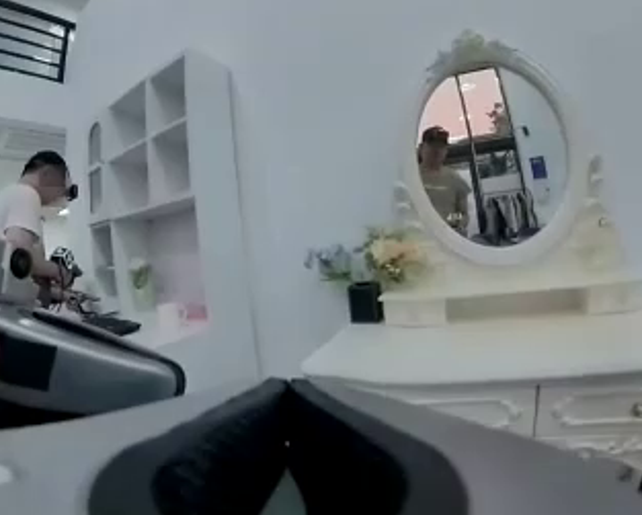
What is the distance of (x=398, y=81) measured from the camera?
0.966m

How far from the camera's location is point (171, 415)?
0.075 metres

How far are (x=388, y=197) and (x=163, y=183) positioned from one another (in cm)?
98.3

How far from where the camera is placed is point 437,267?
3.181 feet

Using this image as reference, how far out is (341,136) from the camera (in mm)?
1093

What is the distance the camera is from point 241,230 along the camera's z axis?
1.338 meters

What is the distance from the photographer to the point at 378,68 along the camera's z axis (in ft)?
3.252

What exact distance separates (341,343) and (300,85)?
99.1 centimetres

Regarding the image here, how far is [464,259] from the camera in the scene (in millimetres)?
932

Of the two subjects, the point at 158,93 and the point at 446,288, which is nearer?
the point at 446,288

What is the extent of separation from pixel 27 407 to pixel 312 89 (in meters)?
1.267

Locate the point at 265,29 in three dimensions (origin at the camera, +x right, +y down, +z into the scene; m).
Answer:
(-0.237, -1.041, 1.184)

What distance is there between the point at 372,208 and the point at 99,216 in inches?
58.87

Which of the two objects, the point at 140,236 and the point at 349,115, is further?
the point at 140,236

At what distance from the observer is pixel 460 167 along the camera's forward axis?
942 millimetres

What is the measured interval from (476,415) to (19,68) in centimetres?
420.2

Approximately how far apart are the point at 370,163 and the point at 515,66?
1.884 ft

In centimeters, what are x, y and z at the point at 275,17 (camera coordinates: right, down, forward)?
(-18.5, -108.5, 115.3)

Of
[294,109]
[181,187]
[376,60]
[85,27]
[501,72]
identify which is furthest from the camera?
[85,27]

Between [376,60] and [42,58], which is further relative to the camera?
[42,58]

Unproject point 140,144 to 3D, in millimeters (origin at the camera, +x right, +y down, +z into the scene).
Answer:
(-850, -525, 1255)

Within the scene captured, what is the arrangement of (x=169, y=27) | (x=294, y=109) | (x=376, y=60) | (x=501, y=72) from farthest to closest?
(x=169, y=27)
(x=294, y=109)
(x=376, y=60)
(x=501, y=72)

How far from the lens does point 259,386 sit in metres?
0.106
